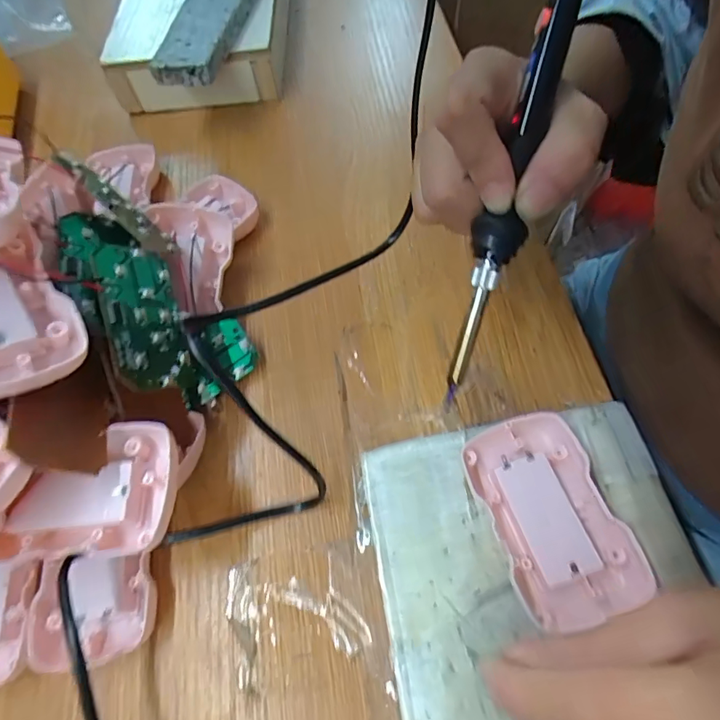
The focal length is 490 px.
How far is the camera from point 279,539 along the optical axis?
0.242 m

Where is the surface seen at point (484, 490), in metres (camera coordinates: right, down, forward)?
(0.059, 0.061, 0.228)

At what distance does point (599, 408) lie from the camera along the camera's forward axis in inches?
9.93

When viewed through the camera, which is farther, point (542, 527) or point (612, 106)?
point (612, 106)

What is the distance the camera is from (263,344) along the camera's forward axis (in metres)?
0.292

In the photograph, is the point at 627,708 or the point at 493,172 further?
the point at 493,172

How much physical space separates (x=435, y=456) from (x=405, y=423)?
0.026 meters

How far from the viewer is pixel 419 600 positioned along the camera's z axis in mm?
219

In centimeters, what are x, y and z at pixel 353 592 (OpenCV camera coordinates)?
(-0.3, 10.8, 22.6)

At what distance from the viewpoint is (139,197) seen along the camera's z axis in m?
0.352

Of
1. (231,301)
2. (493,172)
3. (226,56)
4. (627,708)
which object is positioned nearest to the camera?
(627,708)

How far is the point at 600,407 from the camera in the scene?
0.253m

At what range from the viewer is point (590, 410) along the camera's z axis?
0.828 feet

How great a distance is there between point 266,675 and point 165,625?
0.178 ft

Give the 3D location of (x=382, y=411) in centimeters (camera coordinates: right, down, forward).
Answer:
(1.2, 2.8, 26.9)

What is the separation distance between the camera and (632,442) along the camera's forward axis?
0.244 meters

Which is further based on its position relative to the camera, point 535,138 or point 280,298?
point 280,298

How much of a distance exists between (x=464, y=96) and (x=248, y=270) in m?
0.195

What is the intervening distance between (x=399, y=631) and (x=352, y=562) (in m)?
0.036

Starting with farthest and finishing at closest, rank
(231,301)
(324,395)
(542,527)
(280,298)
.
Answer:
(231,301) > (324,395) > (280,298) > (542,527)

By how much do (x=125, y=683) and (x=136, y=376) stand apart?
13.7cm

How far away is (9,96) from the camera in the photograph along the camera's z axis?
446mm

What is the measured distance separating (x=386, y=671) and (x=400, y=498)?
2.88 inches
